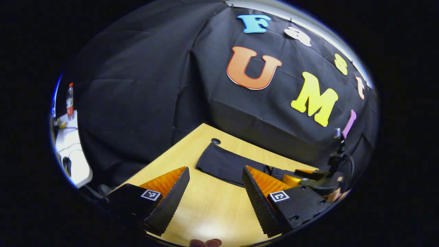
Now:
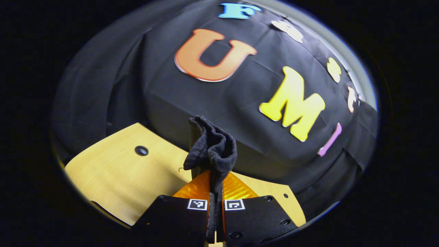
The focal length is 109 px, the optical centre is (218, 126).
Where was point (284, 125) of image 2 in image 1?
[309, 114]
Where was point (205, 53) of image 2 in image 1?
[248, 68]
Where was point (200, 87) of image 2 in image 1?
[249, 94]
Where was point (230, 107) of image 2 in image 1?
[272, 106]
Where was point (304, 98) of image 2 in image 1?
[321, 93]
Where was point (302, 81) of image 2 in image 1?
[317, 81]
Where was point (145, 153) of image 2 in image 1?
[217, 143]
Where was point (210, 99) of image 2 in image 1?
[258, 102]
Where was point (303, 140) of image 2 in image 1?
[325, 125]
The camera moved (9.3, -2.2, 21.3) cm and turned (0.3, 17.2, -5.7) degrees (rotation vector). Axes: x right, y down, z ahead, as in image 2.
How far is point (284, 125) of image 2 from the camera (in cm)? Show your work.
Same point in image 1: (309, 114)
Lens distortion: too large to triangulate
Estimated depth ≈ 43.3 cm
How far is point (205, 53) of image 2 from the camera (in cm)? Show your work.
Same point in image 1: (248, 68)
Lens distortion: too large to triangulate
Estimated depth ≈ 35.0 cm
